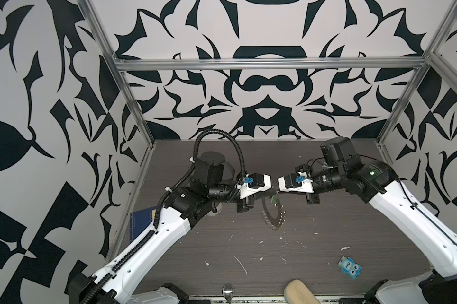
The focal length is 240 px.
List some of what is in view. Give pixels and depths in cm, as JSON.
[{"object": "blue owl toy", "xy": [347, 264], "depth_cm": 83.3}]
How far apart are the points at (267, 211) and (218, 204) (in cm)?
24.7
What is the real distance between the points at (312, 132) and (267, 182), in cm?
75.7
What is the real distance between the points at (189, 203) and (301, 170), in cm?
28.1
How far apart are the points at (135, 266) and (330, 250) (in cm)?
67.7
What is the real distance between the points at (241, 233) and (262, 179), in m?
0.44
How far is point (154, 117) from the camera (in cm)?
116.1
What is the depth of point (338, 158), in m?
0.55
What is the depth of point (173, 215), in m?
0.50
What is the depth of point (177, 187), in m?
0.57
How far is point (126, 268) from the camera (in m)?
0.42
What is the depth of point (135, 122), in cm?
114.6
